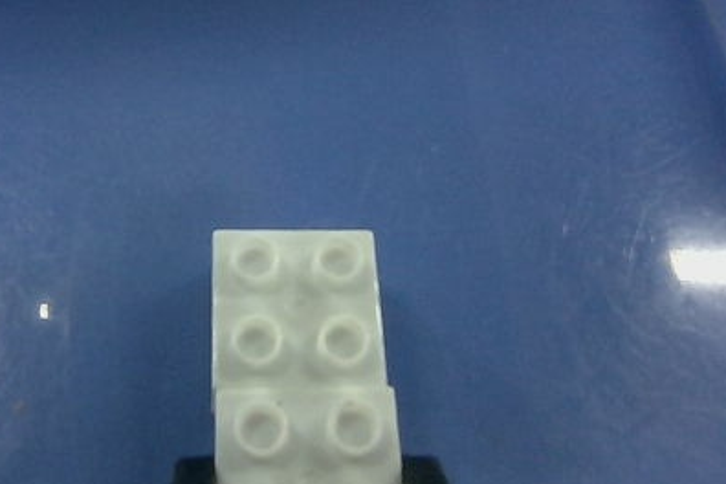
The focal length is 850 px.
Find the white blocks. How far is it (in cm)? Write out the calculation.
Location: (305, 371)
Edge pixels: (214, 408), (395, 405)
Size in the image = √((395 − 214)² + (408 − 405)²) = 181 px
True size ≈ 3.2 cm
Depth = focal length × true size / size in the image = 850 × 3.2 / 181 = 15.0 cm
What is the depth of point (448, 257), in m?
0.190
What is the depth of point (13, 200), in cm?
19.2
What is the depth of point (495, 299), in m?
0.185
